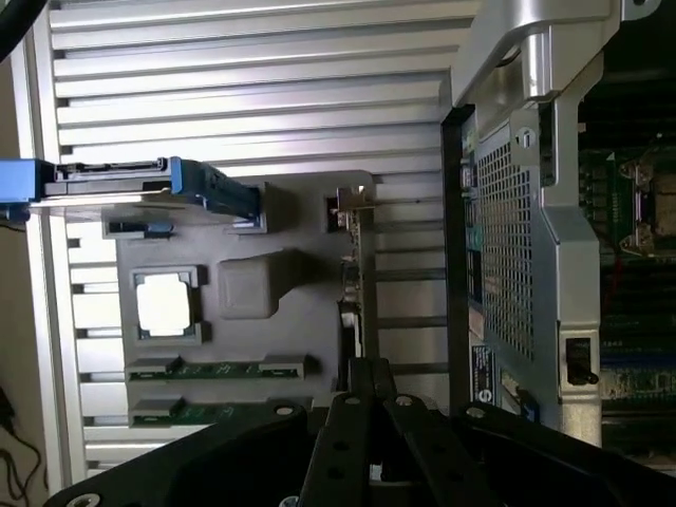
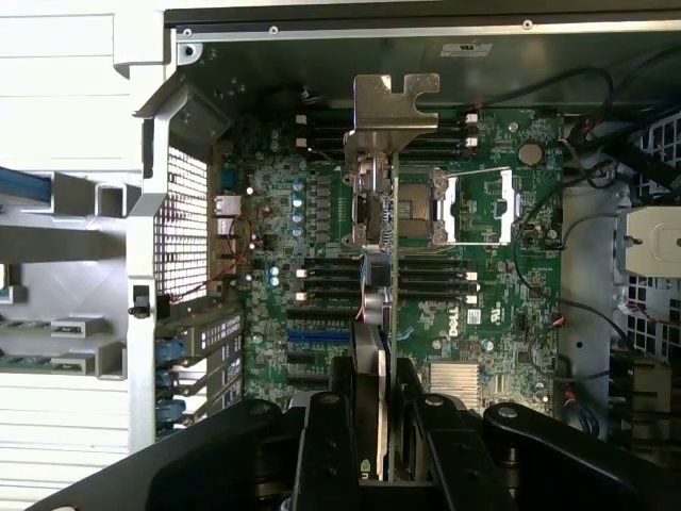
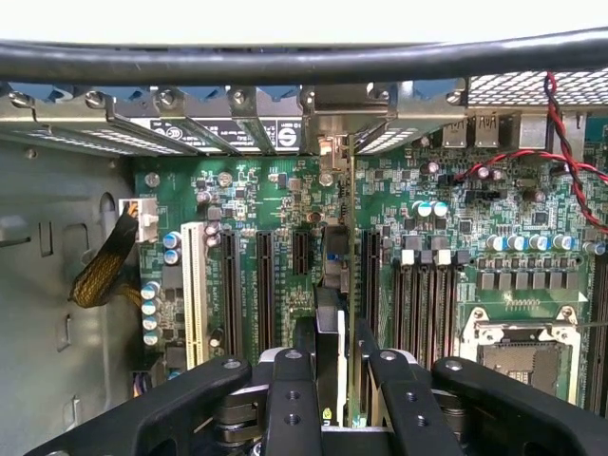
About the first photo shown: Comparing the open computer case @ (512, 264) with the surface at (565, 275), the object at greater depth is the open computer case @ (512, 264).
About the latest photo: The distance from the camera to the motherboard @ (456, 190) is 0.219 m.
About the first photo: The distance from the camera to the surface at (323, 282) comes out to 0.343 m.
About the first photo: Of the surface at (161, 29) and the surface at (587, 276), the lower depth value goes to the surface at (587, 276).
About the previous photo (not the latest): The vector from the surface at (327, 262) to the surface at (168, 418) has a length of 0.180 m.
